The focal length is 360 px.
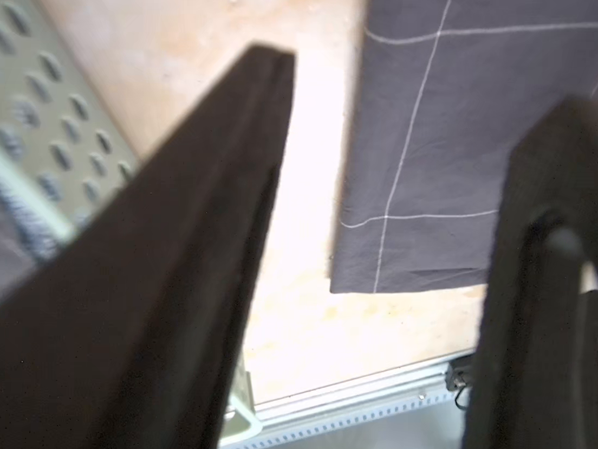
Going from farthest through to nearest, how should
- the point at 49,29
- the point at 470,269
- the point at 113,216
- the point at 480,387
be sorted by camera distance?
the point at 470,269
the point at 49,29
the point at 480,387
the point at 113,216

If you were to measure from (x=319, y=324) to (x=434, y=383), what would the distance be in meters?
0.215

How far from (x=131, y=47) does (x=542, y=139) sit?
0.182m

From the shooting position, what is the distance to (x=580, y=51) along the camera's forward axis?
0.214m

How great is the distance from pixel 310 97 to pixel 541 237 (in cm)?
16.0

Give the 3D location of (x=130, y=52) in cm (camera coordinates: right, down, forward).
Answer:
(-8.5, -8.0, 18.4)

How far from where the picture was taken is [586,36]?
0.686ft

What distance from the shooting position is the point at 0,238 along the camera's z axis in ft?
0.547

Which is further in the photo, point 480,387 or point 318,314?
point 318,314

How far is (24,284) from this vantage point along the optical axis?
0.047 meters

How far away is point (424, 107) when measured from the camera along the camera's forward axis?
0.221m

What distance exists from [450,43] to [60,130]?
0.656 feet

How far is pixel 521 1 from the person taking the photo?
0.194 metres

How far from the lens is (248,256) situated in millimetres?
80

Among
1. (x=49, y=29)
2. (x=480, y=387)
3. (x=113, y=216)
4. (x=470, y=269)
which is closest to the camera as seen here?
(x=113, y=216)

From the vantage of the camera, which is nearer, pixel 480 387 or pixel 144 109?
pixel 480 387

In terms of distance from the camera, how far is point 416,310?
0.371 metres

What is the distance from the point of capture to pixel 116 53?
18.3cm

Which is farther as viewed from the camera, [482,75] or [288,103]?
[482,75]

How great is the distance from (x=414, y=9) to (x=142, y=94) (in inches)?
5.79

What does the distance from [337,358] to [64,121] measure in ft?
1.105

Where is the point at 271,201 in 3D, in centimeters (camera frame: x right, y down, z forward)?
(-0.7, -0.5, 9.0)

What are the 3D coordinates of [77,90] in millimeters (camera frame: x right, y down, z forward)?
(-108, -60, 175)
